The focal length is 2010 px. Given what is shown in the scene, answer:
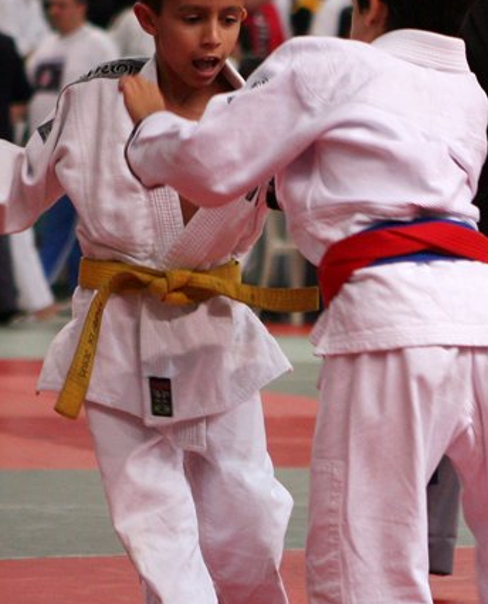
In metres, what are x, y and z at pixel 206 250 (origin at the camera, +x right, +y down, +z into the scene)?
(-0.07, -0.09, 3.68)

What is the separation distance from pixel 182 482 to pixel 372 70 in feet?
2.82

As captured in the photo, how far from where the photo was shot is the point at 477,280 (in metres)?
3.35

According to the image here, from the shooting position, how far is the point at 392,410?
3229 millimetres

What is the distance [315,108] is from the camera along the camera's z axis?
3232 mm

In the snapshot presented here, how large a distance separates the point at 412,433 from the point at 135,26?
35.7 feet

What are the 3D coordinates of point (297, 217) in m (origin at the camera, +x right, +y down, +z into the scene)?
(0.09, -0.14, 3.37)

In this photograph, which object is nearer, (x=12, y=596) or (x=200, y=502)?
(x=200, y=502)

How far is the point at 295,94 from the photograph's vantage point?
10.6 feet

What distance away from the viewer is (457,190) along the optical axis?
3.34 meters

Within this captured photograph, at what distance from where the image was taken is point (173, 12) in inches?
143

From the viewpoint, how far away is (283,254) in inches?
582

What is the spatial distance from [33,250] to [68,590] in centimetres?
858

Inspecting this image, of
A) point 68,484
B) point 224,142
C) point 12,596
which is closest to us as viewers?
point 224,142

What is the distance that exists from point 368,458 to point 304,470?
160 inches

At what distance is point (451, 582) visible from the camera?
5.35 metres

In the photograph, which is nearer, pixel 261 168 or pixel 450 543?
pixel 261 168

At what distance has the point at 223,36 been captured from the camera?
3.65 m

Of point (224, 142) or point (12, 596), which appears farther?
point (12, 596)

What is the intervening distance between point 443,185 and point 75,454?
4.56 meters

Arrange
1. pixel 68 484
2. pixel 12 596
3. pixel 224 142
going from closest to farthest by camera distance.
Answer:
pixel 224 142
pixel 12 596
pixel 68 484

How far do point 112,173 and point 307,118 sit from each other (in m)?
0.52

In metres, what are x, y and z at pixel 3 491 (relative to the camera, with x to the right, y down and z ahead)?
(-0.80, 0.63, 6.70)
